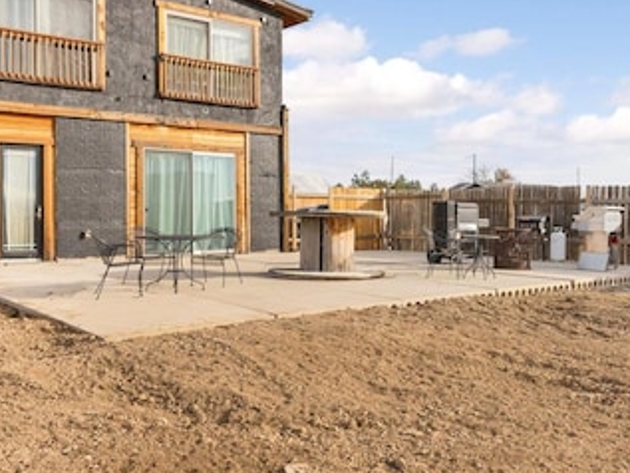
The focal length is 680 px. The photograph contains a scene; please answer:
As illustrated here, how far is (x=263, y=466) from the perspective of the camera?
326 centimetres

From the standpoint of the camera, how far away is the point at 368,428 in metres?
3.85

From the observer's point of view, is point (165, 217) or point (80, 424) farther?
point (165, 217)

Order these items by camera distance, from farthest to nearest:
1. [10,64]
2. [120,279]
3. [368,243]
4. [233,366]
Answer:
[368,243]
[10,64]
[120,279]
[233,366]

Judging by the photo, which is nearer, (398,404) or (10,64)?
(398,404)

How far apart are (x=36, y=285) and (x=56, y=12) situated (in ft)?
20.5

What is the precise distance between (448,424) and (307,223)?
6422 mm

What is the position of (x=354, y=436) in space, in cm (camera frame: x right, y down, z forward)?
(22, 109, 371)

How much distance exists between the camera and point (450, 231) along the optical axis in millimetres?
12397

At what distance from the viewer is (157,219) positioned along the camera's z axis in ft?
44.7

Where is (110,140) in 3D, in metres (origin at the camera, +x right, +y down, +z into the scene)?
(-3.88, -1.82, 13.01)

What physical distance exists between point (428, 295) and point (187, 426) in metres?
4.75

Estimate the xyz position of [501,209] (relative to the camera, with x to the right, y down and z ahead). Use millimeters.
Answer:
(4279, -609, 15615)

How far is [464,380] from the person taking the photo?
4.82m

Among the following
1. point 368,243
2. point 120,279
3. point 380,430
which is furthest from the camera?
point 368,243

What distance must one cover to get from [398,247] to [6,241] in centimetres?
957

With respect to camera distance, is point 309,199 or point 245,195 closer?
point 245,195

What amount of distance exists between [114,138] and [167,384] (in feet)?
30.8

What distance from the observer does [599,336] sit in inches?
256

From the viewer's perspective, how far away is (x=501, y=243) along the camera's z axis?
12.7 metres

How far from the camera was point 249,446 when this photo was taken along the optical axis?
11.5 feet

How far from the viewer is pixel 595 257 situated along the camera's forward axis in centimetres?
1237

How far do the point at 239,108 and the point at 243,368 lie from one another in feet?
34.8
